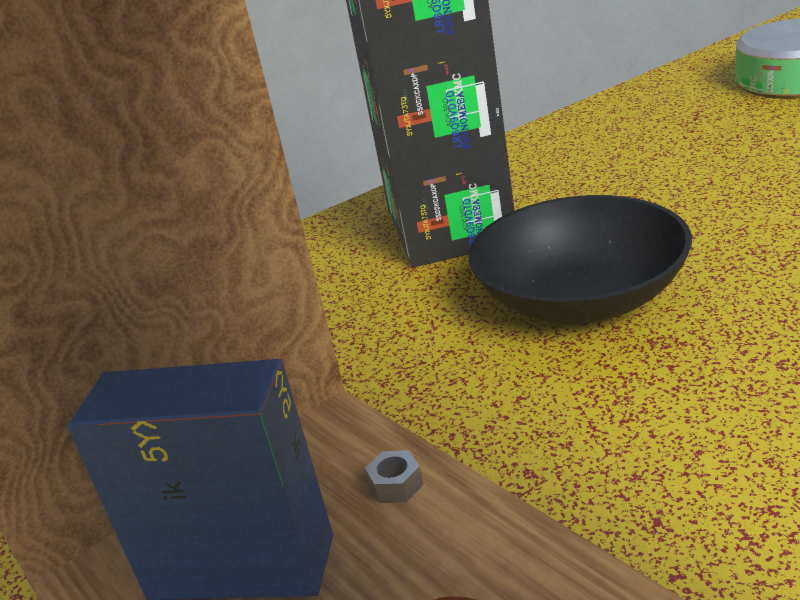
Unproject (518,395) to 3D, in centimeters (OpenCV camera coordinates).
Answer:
(5.4, 4.4, 42.2)

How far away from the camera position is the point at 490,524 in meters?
0.342

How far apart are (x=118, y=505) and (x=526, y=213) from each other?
0.286 metres

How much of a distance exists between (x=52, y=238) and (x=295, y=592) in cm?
15.1

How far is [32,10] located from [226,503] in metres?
0.172

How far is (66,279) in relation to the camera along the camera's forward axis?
33.1 cm

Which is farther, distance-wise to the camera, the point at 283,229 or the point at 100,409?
the point at 283,229

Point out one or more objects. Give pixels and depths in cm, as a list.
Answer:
- nut (397, 484): 35.6 cm
- bowl (580, 257): 50.9 cm

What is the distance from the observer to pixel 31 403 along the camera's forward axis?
13.23 inches

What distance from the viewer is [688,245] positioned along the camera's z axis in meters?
0.448

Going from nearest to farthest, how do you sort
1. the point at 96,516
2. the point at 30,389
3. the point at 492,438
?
the point at 30,389 < the point at 96,516 < the point at 492,438

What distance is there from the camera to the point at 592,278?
0.490 m

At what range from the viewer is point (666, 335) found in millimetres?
441

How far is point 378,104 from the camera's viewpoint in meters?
0.499

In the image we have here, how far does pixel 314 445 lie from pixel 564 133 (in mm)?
371

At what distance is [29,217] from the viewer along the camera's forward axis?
0.316 metres

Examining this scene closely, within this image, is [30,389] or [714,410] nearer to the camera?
[30,389]

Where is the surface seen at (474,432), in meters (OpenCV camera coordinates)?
(0.033, 0.058, 0.405)
